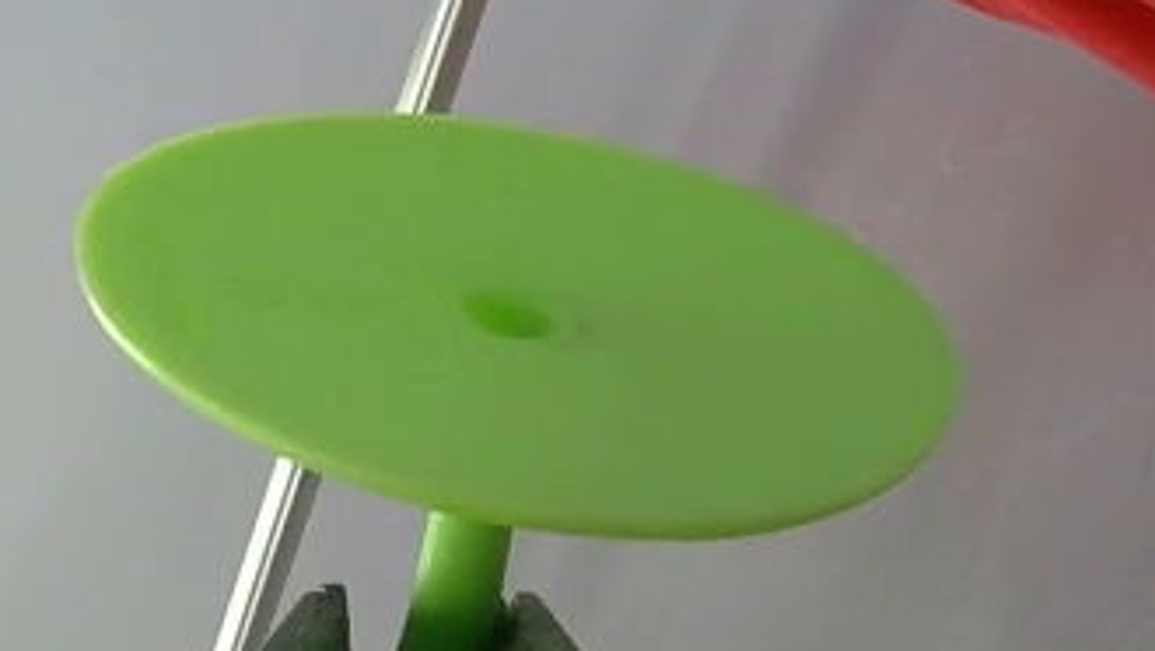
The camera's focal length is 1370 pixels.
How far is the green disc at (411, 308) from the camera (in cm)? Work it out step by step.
Actual span ≈ 7.6 cm
Edges: (83, 249), (951, 407)
Span in the image = √((951 - 83)² + (407 - 249)²) = 882 px
Distance = focal length · actual span / span in the image = 1370 · 7.6 / 882 = 11.8 cm
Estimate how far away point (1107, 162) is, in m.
0.668
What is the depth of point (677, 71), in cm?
67.8
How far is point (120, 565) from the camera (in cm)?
78.2
